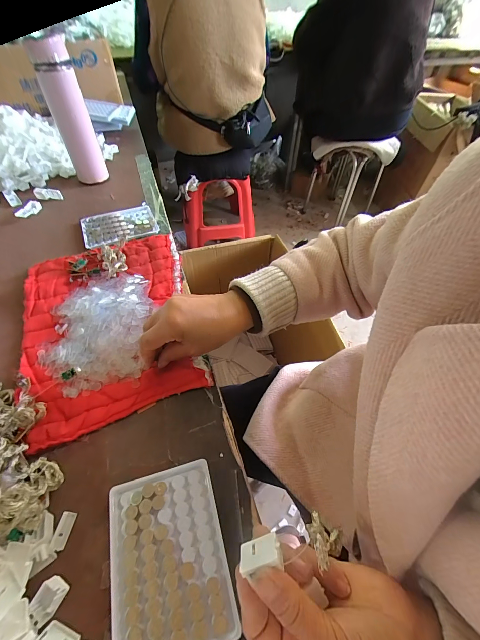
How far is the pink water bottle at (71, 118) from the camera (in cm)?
56.3
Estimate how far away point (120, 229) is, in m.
0.53
